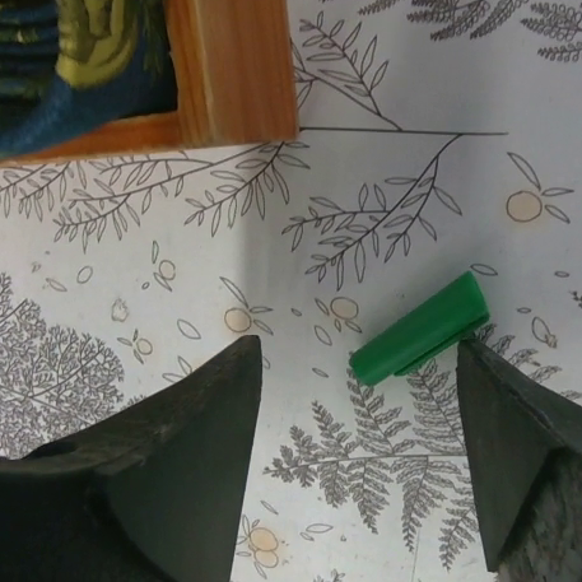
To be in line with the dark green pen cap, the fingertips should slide 2cm to the right.
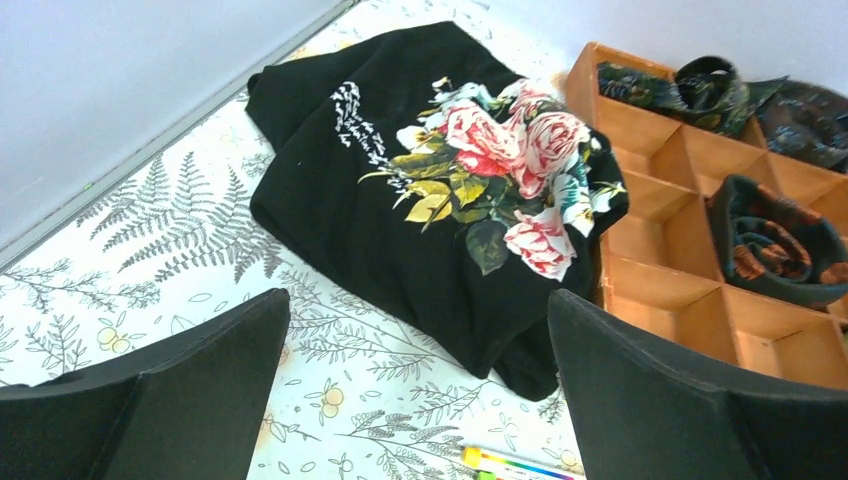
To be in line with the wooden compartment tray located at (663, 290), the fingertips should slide 17cm to the right.
